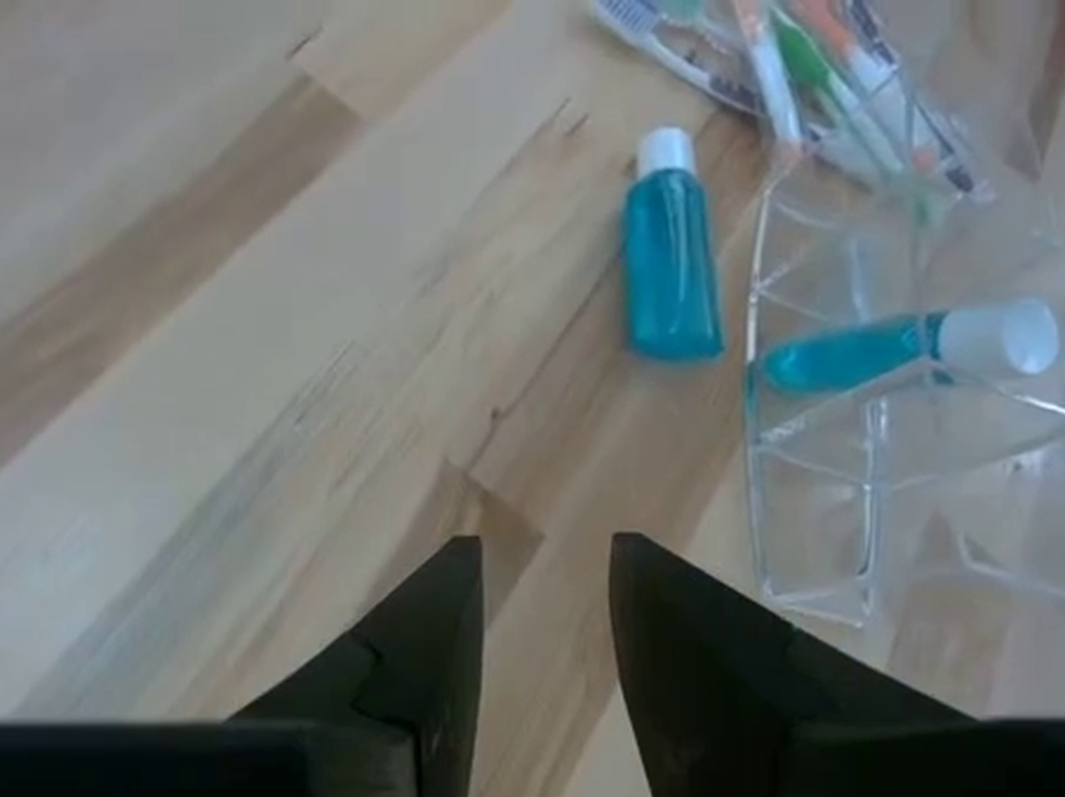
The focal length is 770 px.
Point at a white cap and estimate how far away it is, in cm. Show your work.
Location: (1000, 339)
Opposite edges: (999, 304), (999, 377)
Apparent span = 377 - 304 = 73 px
Real span ~ 2.0 cm
Depth = focal length * real span / apparent span = 770 * 2.0 / 73 = 21.1 cm
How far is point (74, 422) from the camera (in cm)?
20.4
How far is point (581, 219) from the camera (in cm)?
28.9
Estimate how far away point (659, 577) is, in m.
0.09
